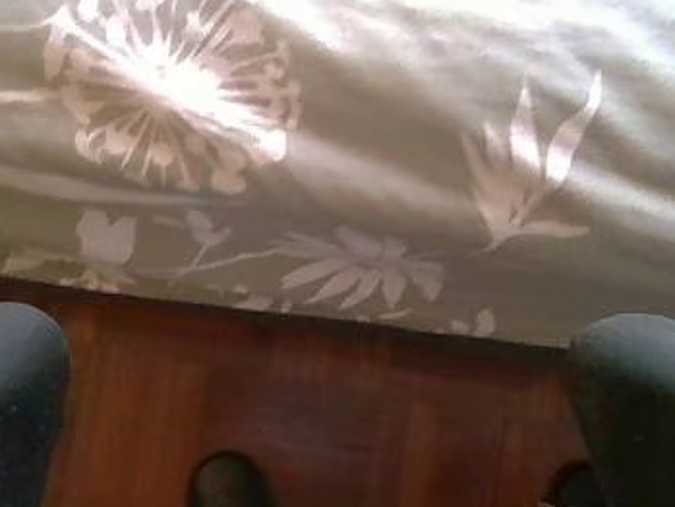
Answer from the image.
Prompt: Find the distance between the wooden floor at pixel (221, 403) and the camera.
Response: 26.0 inches.

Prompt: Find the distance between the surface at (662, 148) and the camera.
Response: 11.3 inches.

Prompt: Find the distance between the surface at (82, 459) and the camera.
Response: 25.2 inches.

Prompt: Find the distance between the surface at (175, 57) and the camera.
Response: 10.6 inches.

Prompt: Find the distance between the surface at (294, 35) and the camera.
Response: 10.6 inches.

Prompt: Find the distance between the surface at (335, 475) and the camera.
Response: 26.2 inches.

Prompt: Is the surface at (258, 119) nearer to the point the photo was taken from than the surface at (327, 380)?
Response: Yes.

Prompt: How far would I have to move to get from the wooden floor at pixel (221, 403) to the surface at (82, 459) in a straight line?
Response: 5.0 inches.

